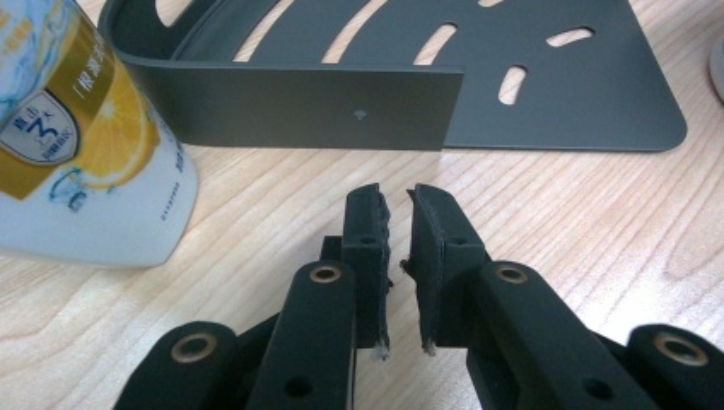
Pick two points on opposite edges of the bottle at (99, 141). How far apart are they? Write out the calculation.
True size: about 5.9 cm
Edge pixels: (99, 35), (99, 263)
Size in pixels = 263 - 35 = 228 px
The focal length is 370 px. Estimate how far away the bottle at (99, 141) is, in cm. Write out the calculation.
Depth = focal length * true size / size in pixels = 370 * 5.9 / 228 = 9.6 cm
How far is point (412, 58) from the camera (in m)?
0.17
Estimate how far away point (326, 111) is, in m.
0.13
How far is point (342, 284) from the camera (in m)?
0.07
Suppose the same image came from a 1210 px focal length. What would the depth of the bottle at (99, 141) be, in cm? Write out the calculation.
Depth = focal length * true size / size in pixels = 1210 * 5.9 / 228 = 31.3 cm
